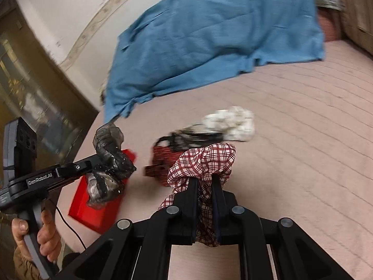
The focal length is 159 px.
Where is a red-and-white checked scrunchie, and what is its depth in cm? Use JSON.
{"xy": [204, 162], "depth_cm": 11.3}
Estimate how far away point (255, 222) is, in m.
0.065
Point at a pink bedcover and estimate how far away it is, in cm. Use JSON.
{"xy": [320, 139], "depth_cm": 20.8}
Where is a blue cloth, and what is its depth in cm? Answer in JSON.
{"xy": [217, 36], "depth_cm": 41.0}
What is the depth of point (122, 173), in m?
0.157
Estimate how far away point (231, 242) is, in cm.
6.2
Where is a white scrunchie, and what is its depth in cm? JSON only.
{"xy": [230, 124], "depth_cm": 26.9}
